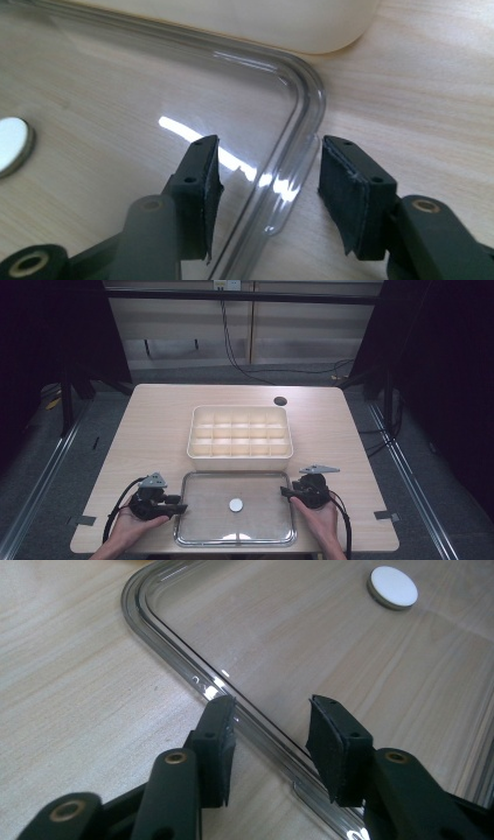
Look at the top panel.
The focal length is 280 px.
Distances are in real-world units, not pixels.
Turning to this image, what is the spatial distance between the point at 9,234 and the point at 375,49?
0.194 meters

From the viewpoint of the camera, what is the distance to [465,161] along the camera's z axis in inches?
4.07

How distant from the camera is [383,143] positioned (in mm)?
113

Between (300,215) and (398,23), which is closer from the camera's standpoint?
(300,215)

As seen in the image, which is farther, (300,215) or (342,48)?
(342,48)

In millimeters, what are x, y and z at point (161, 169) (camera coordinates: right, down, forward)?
(-40, 13, 128)

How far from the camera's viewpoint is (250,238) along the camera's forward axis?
0.349 feet

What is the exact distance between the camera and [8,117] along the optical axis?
16.6 centimetres

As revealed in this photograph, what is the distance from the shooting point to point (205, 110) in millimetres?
137

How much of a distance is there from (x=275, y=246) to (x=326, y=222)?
2.1cm

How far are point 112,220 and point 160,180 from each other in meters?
0.026

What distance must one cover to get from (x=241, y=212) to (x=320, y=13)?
8.6 centimetres

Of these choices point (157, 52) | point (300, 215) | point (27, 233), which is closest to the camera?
point (300, 215)

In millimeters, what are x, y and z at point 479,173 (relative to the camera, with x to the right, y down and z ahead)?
(84, 12, 100)

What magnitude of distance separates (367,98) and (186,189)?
92mm

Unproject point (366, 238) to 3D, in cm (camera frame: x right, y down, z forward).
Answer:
(2.9, 2.4, 6.9)

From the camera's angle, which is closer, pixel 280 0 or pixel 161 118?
pixel 280 0

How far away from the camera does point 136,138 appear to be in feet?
0.455

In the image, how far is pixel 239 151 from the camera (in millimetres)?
123

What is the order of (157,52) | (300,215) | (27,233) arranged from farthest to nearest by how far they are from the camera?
(157,52) → (27,233) → (300,215)

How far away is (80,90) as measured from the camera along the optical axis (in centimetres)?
16.2

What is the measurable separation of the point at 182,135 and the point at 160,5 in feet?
0.249

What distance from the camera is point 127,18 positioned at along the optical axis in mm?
179
